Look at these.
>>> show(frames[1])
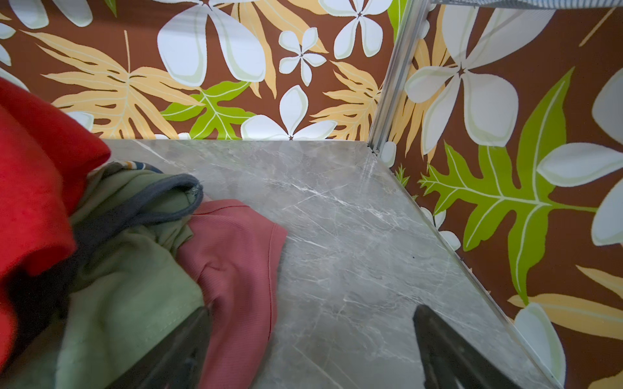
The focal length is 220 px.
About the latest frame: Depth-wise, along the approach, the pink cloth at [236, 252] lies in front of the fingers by 10 centimetres.
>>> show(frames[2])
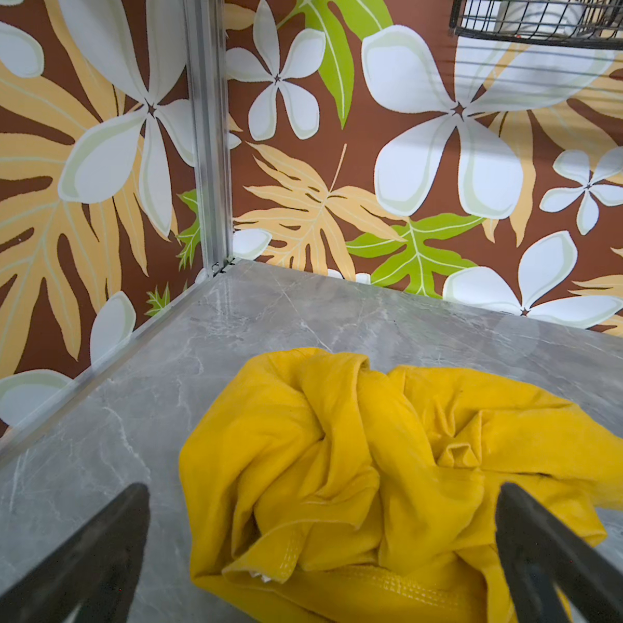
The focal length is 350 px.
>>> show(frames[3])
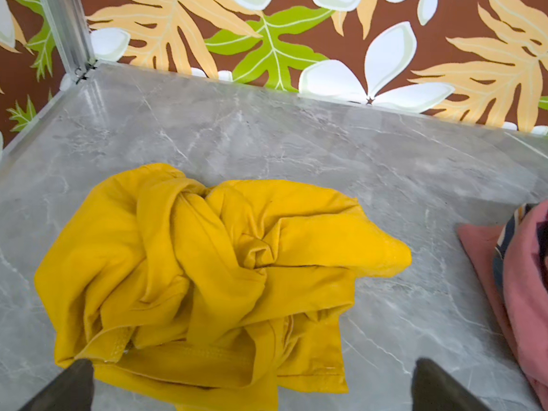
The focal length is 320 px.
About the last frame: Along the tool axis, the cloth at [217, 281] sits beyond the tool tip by 10 centimetres.
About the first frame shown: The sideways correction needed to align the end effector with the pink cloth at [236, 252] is 7 centimetres to the left.
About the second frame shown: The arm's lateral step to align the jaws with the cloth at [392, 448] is 4 centimetres to the right.
